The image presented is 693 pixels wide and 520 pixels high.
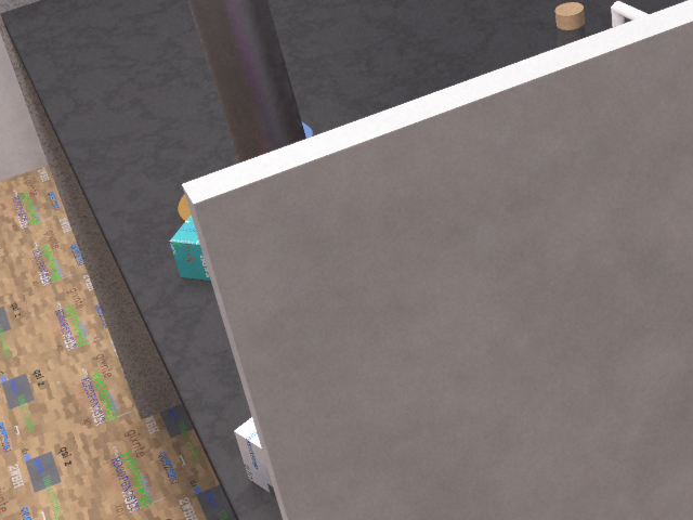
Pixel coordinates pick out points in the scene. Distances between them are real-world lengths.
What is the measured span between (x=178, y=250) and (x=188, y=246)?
0.061ft

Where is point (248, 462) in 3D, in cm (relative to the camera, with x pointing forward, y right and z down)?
(133.5, -9.1, 18.9)

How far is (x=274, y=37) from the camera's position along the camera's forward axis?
1312mm

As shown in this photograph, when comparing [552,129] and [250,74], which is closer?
[552,129]

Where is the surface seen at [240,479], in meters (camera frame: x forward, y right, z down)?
(1.360, -0.100, 0.209)

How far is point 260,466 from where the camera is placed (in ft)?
4.327

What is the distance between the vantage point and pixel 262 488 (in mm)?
1343

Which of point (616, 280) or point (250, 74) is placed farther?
point (250, 74)

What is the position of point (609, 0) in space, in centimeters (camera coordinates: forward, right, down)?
(200.4, 36.9, -36.5)

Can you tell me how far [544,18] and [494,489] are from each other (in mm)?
1273

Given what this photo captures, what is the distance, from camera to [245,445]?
4.329 feet

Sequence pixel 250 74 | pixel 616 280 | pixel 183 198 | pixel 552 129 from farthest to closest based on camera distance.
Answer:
1. pixel 183 198
2. pixel 250 74
3. pixel 616 280
4. pixel 552 129

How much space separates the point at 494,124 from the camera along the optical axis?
2.291ft

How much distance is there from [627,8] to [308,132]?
0.394 metres

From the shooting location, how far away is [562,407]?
815 millimetres

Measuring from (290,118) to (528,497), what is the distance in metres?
0.604

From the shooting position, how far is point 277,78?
1326 millimetres

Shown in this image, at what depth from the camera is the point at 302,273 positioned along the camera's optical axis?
0.701 m

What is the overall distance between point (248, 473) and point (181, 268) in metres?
0.359

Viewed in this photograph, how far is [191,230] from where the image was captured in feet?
5.342

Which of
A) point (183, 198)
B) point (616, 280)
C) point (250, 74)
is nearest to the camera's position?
point (616, 280)

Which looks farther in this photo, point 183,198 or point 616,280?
point 183,198

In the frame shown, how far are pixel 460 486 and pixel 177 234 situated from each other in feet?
2.837
